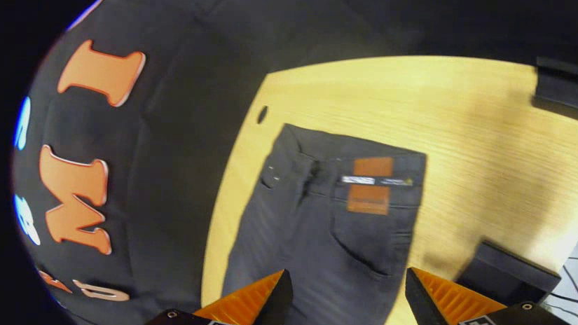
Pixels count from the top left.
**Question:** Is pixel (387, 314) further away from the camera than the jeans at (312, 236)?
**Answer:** no

